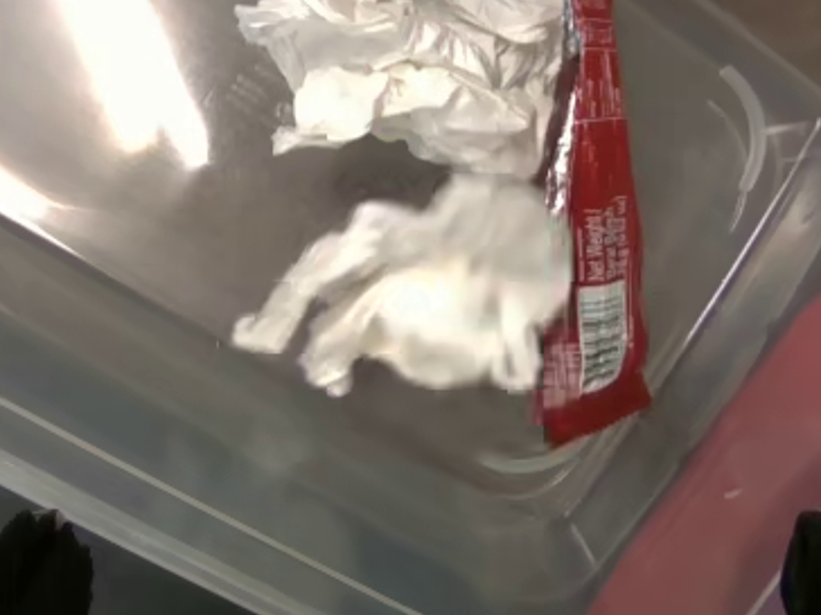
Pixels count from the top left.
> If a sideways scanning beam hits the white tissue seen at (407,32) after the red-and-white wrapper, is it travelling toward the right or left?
left
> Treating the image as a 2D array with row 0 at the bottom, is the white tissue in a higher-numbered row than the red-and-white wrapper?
yes
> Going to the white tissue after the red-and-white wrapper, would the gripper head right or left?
left
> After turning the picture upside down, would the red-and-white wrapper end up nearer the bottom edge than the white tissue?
no
